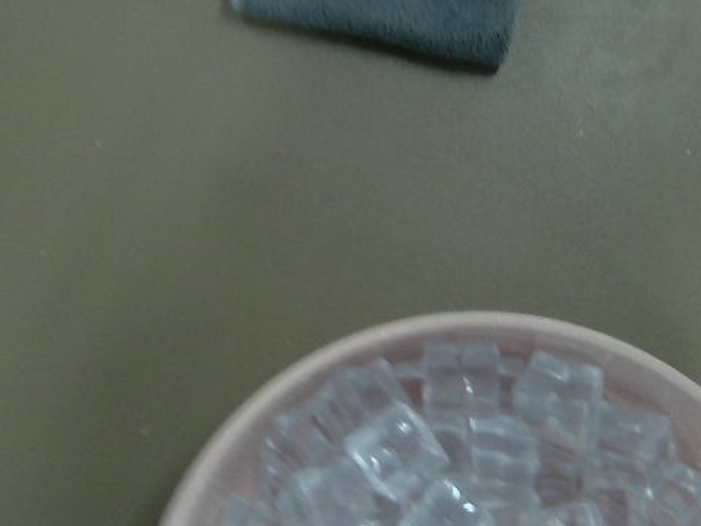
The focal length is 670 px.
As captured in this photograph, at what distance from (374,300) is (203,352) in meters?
0.08

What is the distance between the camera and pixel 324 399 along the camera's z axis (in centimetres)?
23.0

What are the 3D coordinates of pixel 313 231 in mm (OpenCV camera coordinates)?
(-16, -14, 293)

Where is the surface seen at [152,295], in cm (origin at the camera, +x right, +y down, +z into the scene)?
(-8.6, 1.4, 29.1)

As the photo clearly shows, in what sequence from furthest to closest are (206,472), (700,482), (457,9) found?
(457,9) → (700,482) → (206,472)

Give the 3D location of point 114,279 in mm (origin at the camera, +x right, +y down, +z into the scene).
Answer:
(-103, 7, 291)

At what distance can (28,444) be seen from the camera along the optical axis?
0.29 meters

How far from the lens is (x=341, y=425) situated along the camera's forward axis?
0.23 meters

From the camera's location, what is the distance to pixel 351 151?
295 mm

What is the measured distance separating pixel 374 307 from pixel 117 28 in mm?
168

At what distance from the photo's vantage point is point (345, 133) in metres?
0.29

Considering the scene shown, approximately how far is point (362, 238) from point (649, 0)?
16.4 cm

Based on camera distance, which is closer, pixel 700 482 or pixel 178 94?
pixel 700 482

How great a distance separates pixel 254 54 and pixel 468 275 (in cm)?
13.5

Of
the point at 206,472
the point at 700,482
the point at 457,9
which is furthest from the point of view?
the point at 457,9

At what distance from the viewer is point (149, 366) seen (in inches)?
11.41

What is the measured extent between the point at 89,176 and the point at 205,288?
71 mm

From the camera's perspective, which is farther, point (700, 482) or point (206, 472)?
point (700, 482)

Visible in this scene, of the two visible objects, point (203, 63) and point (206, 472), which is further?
point (203, 63)

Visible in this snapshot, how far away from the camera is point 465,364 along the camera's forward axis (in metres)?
0.22

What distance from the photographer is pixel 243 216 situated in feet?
0.96

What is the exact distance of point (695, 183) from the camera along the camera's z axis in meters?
0.29

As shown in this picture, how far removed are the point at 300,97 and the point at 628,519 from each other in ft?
0.68
